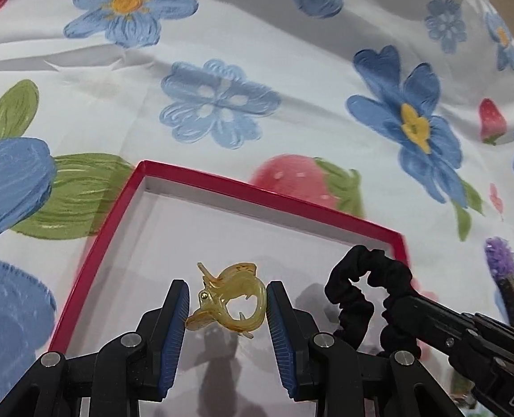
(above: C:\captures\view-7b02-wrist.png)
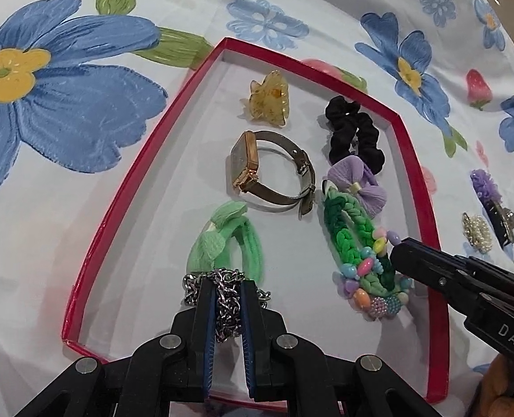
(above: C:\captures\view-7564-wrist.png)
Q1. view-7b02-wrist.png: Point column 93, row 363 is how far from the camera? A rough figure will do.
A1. 6 centimetres

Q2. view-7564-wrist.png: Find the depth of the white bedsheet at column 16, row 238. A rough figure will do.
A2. 9 centimetres

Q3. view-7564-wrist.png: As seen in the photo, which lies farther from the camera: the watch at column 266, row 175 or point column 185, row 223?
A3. the watch at column 266, row 175

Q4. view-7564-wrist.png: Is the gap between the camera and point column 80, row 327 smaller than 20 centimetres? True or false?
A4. true

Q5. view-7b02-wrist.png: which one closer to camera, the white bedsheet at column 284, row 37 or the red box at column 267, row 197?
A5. the red box

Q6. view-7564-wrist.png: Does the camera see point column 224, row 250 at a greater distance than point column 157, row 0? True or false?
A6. false

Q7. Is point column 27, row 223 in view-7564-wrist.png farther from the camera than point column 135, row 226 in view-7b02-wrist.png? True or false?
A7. false

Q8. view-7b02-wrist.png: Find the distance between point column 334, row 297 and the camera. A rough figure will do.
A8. 15 centimetres

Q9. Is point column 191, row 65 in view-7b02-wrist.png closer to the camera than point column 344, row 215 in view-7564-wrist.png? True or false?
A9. false

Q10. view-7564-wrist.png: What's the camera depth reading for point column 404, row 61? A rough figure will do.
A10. 43 centimetres

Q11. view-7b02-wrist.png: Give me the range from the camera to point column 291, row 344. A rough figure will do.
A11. 8 centimetres

